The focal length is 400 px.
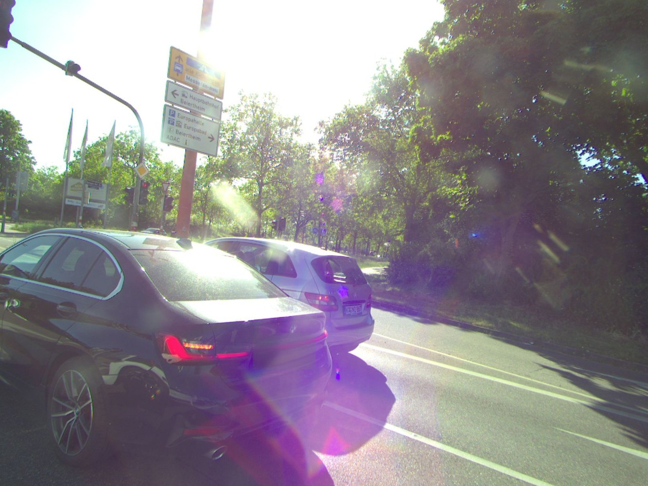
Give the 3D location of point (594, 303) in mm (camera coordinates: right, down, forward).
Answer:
(7851, 1695, 11563)

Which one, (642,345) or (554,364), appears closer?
(554,364)

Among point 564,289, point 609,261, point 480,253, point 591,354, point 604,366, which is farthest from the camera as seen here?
point 480,253

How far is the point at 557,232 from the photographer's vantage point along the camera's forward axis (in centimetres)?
1595

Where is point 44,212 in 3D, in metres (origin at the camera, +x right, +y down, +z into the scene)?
(-42.10, -4.39, 60.48)

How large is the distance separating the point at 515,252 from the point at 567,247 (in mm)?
1843

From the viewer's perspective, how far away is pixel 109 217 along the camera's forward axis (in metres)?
71.5

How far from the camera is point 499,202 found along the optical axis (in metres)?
13.3

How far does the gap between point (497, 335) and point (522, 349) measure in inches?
57.9

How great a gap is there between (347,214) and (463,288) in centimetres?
1648

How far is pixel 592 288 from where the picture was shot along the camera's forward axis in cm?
1181

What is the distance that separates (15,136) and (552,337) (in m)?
67.0

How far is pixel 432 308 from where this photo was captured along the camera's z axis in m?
13.0

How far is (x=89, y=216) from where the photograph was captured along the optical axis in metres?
67.6

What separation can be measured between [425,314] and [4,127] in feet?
213

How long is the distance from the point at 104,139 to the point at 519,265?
39.2 meters

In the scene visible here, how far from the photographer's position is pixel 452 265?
1530 centimetres

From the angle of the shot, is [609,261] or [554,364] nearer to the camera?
[554,364]

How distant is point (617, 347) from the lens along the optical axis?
31.1ft

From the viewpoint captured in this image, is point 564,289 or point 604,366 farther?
point 564,289

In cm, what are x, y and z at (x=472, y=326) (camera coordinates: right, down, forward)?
(413, 223, 1104)

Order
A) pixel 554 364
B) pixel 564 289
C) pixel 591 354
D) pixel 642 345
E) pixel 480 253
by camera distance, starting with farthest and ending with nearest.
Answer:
pixel 480 253 > pixel 564 289 > pixel 642 345 > pixel 591 354 > pixel 554 364

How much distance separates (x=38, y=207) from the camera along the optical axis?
59972 millimetres
